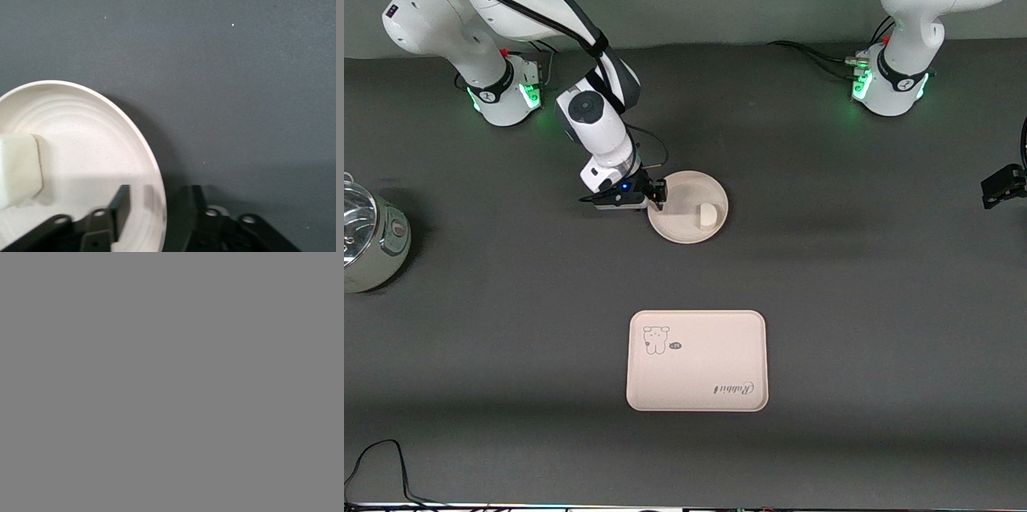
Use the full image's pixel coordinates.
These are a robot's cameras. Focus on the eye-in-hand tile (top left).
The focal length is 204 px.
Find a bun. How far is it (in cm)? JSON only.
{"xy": [18, 168], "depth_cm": 17.2}
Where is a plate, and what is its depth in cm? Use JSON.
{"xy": [89, 136], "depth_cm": 18.2}
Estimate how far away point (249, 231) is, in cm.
9.9
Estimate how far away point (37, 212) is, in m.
0.198
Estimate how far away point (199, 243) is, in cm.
8.5
